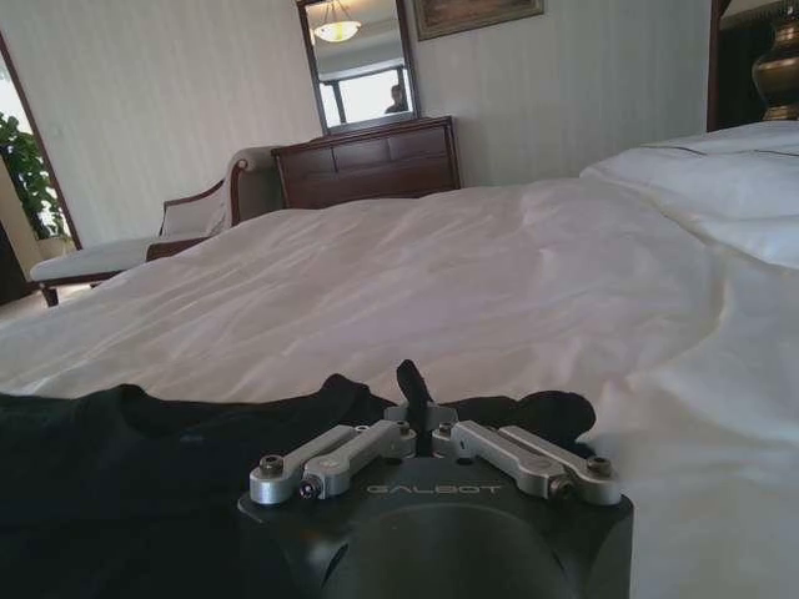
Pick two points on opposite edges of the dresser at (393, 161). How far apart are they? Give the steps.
True span ≈ 112.9 cm
Opposite edges: (282, 182), (455, 151)
Span in pixels = √((455 − 282)² + (182 − 151)²) = 176 px
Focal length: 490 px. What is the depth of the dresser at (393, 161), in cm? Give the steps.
Depth = focal length × true span / span in pixels = 490 × 112.9 / 176 = 314.3 cm
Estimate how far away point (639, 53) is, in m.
3.017
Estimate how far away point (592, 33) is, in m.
3.023
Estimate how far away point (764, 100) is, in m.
1.934
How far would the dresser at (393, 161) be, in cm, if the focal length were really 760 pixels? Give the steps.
Depth = focal length × true span / span in pixels = 760 × 112.9 / 176 = 487.5 cm
